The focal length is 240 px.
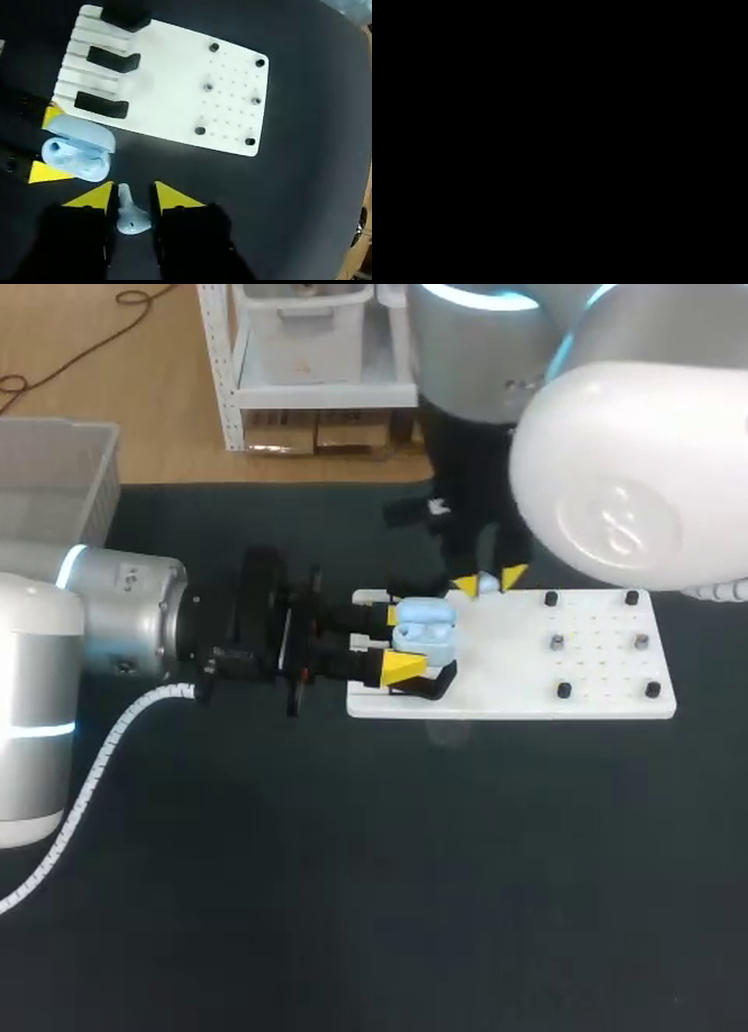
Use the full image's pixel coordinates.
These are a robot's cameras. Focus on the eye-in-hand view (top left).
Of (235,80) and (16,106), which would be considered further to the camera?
(235,80)

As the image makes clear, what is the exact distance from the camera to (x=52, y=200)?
278 millimetres

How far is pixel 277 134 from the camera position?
367 mm

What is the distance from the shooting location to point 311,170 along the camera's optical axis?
392mm

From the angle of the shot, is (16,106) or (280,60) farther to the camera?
(280,60)

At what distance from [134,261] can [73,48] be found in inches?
12.29

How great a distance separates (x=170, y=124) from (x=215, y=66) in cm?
10.5

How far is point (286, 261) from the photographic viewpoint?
1.274 ft

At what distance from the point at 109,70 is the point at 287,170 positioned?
1.045ft

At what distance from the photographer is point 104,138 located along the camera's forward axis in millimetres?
151

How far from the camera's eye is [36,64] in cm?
26.3

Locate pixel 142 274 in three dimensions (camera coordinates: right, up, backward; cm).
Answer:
(-5.5, -20.8, -31.6)

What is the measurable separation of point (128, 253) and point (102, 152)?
0.720 ft

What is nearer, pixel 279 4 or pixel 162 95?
pixel 162 95

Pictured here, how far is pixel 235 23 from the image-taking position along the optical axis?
0.342 meters

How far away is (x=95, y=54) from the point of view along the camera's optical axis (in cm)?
25.7

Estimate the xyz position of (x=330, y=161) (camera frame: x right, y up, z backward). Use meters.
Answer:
(0.289, -0.054, -0.408)
